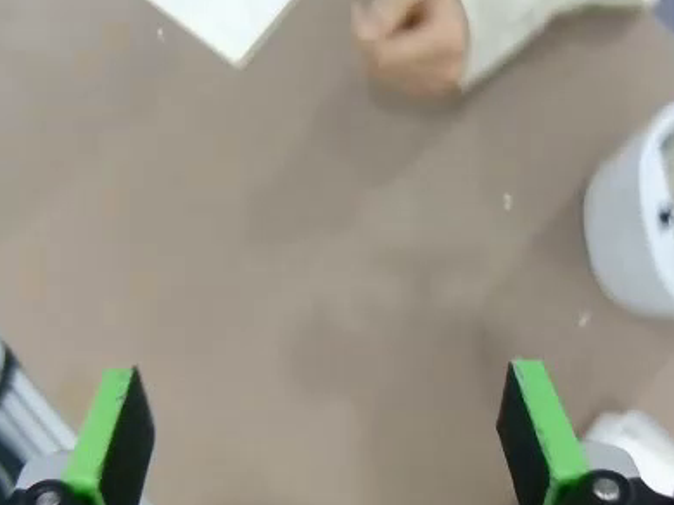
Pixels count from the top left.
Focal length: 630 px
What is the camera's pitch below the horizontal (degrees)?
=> 82
